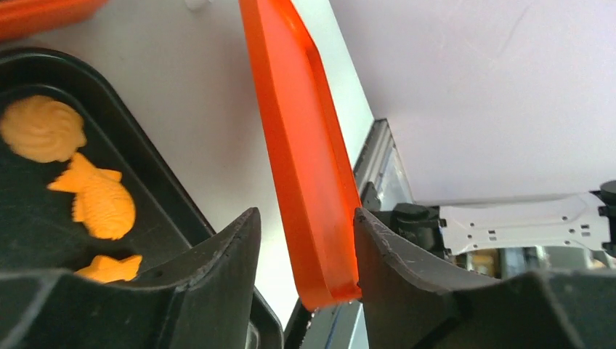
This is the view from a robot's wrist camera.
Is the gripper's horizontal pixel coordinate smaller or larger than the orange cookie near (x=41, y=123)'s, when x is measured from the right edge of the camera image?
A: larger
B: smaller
B
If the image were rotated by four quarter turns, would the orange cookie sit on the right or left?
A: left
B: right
A
